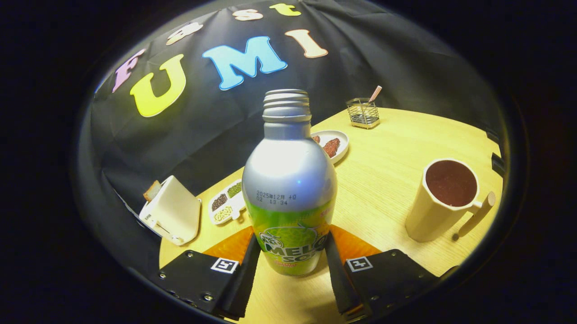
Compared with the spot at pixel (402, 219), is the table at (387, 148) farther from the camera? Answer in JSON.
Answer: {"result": true}
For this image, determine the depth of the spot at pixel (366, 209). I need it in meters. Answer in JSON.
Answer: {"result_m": 0.209}
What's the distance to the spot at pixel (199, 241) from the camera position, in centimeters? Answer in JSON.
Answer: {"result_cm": 27.0}
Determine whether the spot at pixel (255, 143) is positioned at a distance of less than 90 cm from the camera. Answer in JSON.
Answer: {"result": true}
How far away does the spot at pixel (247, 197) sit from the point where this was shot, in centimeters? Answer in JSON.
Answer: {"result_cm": 8.6}
